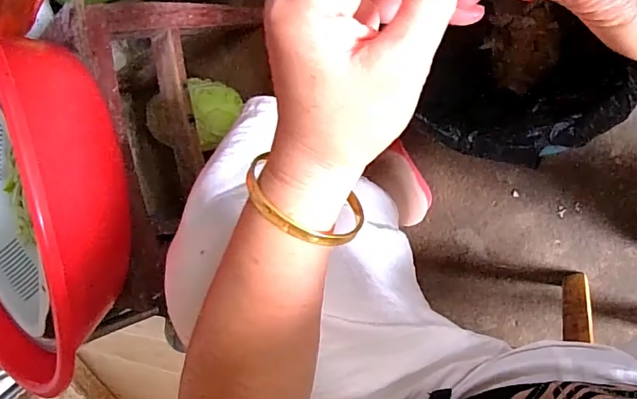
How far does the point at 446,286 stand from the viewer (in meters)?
0.785

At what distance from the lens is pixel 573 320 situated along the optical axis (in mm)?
559

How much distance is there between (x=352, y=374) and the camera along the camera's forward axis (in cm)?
35.1

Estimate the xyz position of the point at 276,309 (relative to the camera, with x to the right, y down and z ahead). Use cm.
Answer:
(-2.3, 5.5, 24.1)

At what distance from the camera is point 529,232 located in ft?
2.242

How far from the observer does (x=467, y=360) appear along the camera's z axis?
0.405 metres

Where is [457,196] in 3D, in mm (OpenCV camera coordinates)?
(215, -6, 727)

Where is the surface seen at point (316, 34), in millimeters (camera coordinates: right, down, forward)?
(-3, -59, 166)

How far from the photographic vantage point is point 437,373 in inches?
15.02

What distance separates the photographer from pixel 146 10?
0.577 meters

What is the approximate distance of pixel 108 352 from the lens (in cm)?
144.6

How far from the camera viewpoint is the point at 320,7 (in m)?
0.164
